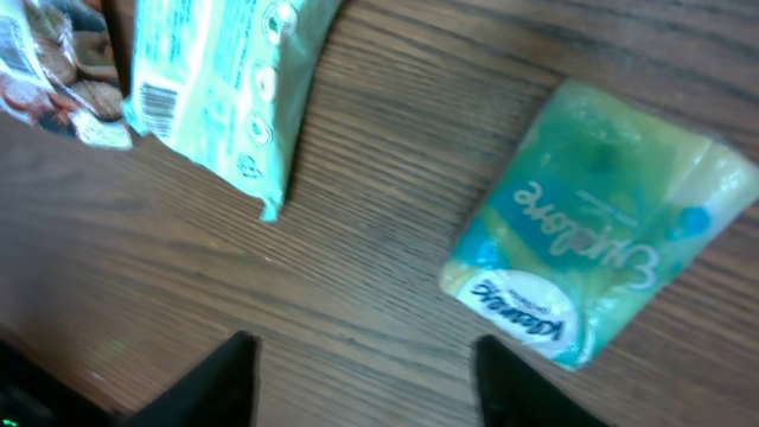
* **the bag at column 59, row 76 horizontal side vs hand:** Left
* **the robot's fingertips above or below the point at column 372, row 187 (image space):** Below
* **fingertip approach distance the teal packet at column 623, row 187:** 1.6 cm
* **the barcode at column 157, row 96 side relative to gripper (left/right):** Left
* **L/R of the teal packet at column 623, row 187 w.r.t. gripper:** Right
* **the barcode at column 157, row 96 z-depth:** 14.6 cm
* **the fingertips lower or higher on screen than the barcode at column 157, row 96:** Lower
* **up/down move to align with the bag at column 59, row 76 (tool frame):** 5.6 cm up
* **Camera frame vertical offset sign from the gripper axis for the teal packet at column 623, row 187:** Up
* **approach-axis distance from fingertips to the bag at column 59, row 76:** 9.7 cm
